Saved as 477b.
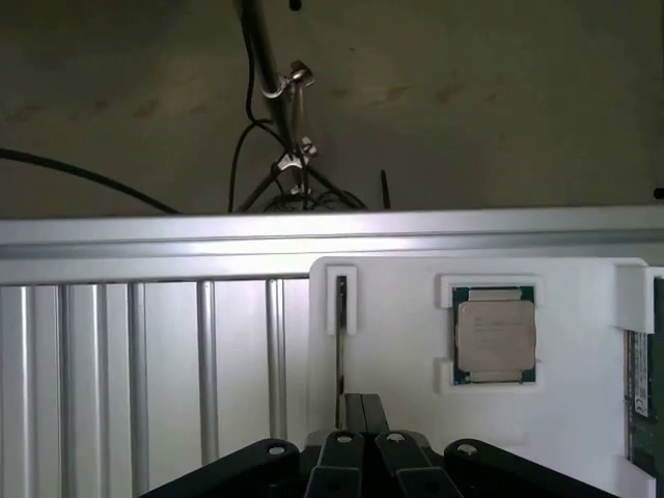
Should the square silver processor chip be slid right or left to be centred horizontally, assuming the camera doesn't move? left
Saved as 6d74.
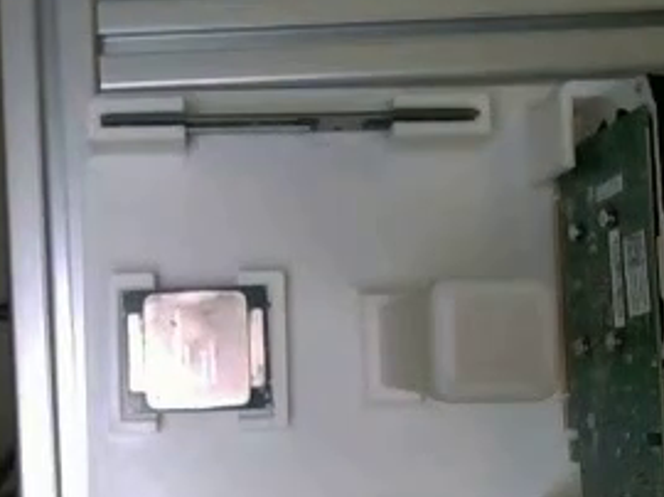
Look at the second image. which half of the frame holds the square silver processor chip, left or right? left
